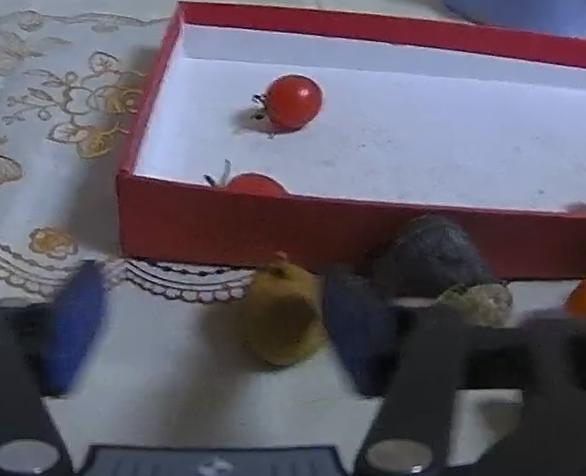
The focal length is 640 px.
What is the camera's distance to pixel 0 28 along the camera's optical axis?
14.33 inches

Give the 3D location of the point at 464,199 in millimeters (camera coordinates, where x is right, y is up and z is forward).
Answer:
(75, 15, 270)

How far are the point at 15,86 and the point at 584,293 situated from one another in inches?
11.07

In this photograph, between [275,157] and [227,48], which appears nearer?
[275,157]

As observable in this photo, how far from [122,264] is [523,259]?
0.14m

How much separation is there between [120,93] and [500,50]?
228mm

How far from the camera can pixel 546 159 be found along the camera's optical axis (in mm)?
306

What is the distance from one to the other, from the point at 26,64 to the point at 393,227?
23.6 centimetres

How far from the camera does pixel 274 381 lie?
183 millimetres

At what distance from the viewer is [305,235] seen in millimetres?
209

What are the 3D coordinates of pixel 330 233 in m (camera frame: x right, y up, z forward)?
(0.012, 0.001, 0.209)

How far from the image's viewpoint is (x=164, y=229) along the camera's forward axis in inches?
8.21

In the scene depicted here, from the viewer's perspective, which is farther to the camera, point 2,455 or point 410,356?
point 410,356

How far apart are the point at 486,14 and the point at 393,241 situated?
0.35 meters

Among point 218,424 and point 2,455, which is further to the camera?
point 218,424

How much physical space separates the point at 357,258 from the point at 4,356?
147 millimetres

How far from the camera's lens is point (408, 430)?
0.07 metres

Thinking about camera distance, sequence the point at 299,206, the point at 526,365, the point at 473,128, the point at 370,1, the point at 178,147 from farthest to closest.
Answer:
the point at 370,1 > the point at 473,128 > the point at 178,147 > the point at 299,206 > the point at 526,365

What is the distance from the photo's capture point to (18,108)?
0.934 feet

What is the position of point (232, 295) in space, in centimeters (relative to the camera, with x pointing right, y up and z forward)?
(-2.0, -1.9, 21.0)

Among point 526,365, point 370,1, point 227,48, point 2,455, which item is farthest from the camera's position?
point 370,1

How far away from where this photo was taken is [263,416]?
172 mm

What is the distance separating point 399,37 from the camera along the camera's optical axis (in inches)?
14.05
